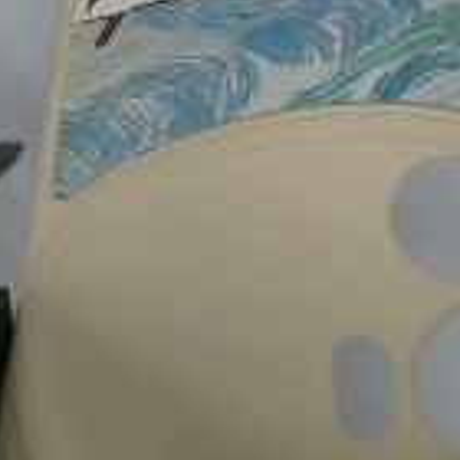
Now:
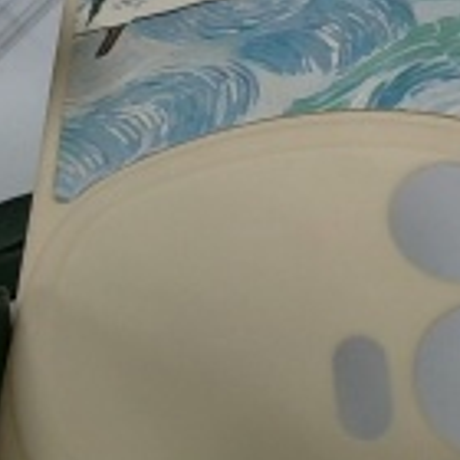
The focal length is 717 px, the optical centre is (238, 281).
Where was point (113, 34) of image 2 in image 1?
moved
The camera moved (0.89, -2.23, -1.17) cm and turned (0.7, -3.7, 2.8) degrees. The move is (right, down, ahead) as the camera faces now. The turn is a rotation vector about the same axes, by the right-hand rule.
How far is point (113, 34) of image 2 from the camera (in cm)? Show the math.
Match in image 1: it moved, so can't triangulate
Depth ≈ 11.1 cm
